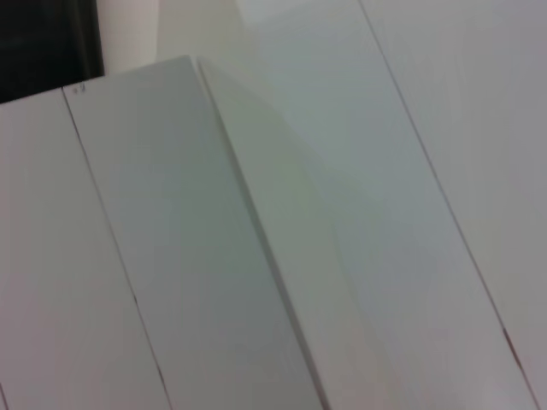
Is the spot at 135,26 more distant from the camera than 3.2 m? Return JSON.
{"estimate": false}
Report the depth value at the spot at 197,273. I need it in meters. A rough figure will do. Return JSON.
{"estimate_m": 1.32}
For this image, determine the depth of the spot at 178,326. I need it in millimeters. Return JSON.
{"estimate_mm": 1301}
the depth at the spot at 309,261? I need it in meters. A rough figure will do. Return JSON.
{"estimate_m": 1.08}
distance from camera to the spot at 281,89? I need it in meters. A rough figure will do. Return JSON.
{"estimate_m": 0.95}
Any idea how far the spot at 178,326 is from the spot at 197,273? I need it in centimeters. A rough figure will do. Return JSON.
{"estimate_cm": 14}
